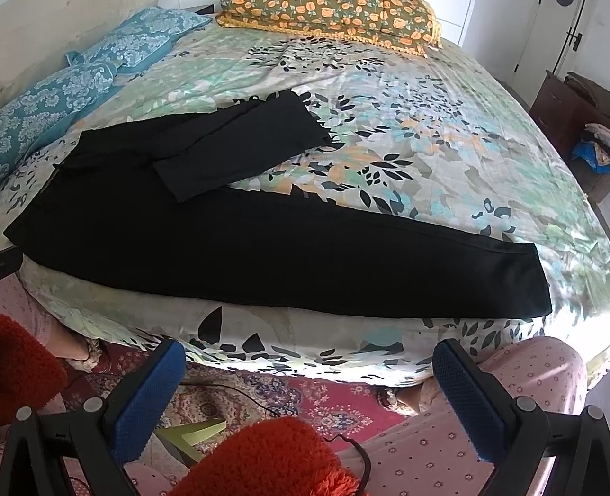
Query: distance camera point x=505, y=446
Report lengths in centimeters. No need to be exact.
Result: 5 centimeters.
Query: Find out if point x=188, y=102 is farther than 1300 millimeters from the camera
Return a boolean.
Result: False
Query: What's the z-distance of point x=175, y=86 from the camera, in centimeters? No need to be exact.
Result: 69 centimeters.
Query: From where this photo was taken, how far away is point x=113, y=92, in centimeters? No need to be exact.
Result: 70 centimeters.
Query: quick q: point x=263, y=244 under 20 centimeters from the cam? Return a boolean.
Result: False
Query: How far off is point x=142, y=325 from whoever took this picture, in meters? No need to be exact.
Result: 0.32 meters.
